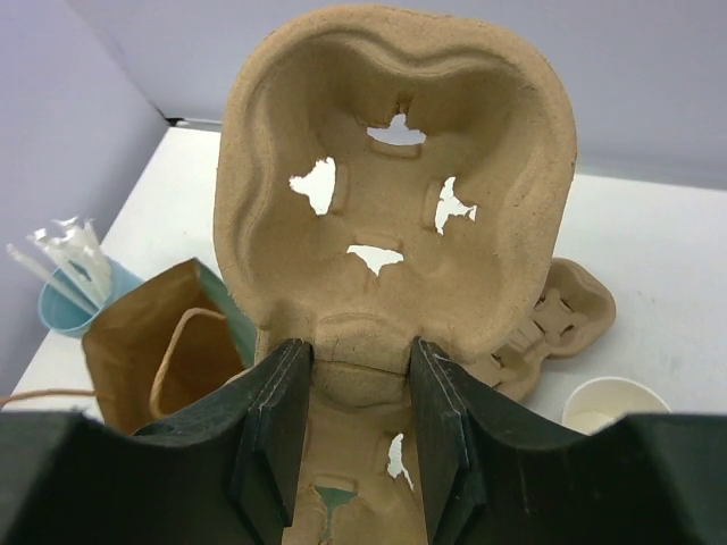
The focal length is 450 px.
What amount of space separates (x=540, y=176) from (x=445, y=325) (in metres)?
0.055

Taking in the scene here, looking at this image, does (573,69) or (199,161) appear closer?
(573,69)

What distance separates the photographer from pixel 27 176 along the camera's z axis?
68.4 centimetres

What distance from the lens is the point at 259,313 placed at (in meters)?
0.146

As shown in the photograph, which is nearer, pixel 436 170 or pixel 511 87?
pixel 511 87

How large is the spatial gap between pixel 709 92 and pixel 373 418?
1.868ft

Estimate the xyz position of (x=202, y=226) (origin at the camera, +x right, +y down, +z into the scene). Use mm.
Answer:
(-263, -74, 741)

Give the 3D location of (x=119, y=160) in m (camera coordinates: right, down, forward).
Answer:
(-0.452, -0.206, 0.830)

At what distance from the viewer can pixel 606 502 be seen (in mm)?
35

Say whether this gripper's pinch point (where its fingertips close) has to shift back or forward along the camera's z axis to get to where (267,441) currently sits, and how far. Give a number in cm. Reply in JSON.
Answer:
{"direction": "back", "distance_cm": 7.0}

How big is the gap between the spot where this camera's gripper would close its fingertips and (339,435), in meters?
0.045

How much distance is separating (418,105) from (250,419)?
0.115 metres

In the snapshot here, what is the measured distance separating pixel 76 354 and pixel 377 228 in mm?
687

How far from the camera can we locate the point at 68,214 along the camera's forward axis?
2.485ft

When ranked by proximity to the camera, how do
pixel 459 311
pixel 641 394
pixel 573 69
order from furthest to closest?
pixel 573 69
pixel 641 394
pixel 459 311

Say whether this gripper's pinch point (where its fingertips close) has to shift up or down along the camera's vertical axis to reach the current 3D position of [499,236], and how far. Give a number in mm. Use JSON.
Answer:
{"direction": "up", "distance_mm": 30}

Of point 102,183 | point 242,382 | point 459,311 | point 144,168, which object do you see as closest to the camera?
point 242,382

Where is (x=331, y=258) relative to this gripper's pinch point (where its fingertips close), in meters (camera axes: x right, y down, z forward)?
(-0.009, -0.024, 0.026)

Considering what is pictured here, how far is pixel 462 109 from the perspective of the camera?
5.84 inches

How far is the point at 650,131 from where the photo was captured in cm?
56.3

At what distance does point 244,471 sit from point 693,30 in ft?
1.892

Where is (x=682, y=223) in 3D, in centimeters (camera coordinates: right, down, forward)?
(41.1, -6.1, 56.6)

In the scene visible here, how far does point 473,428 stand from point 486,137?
0.363 feet

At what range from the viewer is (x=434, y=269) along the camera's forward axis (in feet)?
0.570

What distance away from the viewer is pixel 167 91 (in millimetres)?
824

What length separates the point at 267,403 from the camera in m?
0.086

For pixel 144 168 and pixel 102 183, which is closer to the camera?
pixel 102 183
